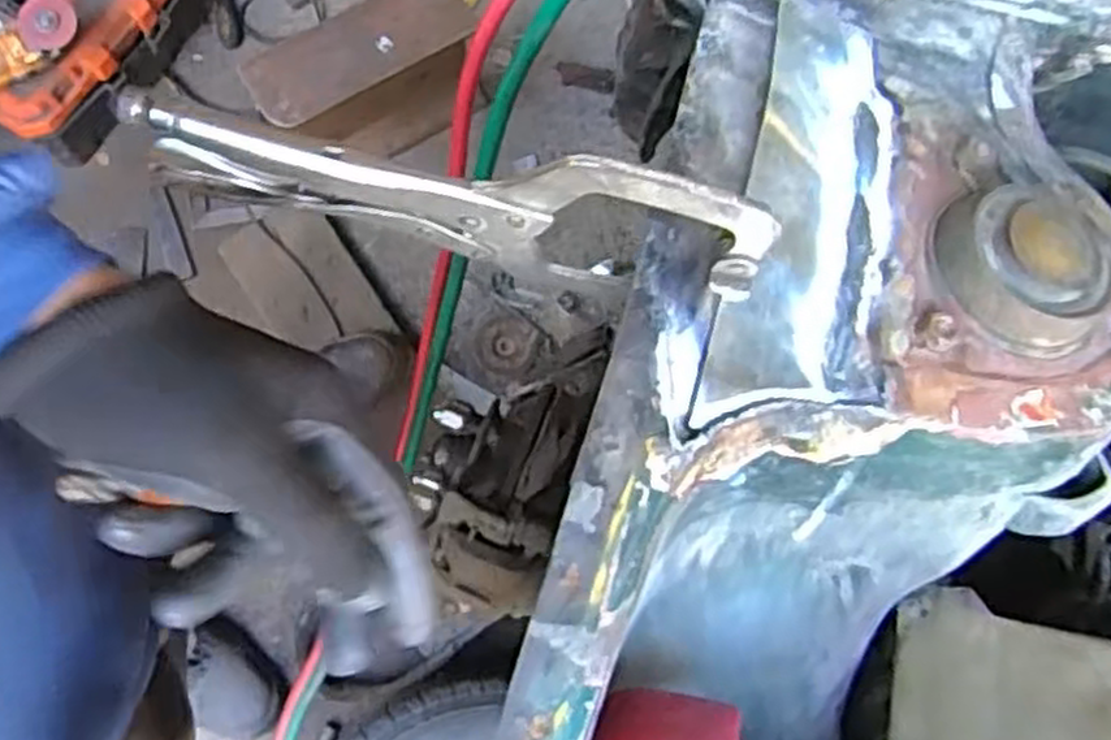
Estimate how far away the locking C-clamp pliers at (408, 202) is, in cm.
39.4
